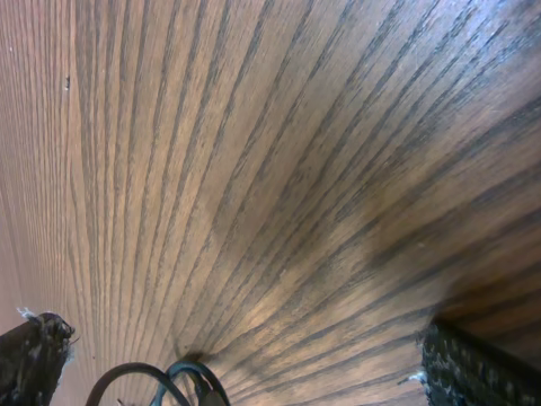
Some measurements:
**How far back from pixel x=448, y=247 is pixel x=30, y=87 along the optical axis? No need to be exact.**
I'd say 0.09 m.

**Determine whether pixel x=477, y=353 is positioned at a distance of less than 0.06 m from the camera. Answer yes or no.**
No

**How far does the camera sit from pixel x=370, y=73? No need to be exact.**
Somewhere near 0.08 m.

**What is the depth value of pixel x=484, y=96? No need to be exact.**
It's roughly 0.07 m from the lens.

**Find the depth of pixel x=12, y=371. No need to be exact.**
0.07 m, roughly.

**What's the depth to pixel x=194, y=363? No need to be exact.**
About 0.19 m from the camera.

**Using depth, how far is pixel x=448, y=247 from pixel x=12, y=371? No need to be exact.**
My estimate is 0.10 m.

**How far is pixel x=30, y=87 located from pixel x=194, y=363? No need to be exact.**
Around 0.16 m.

